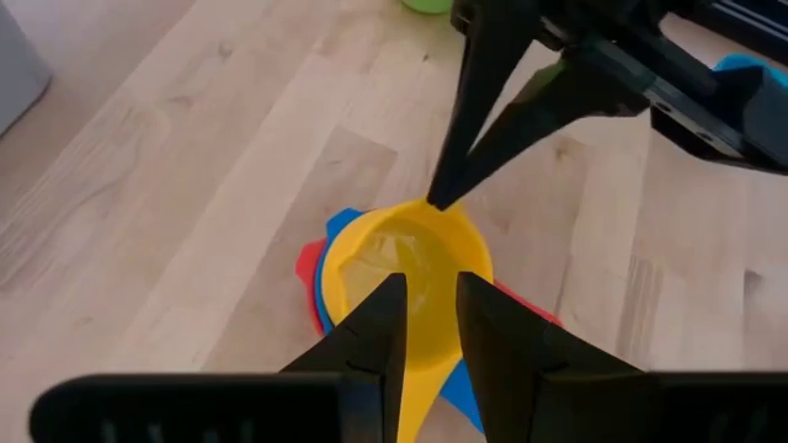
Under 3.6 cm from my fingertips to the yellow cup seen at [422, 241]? Nope.
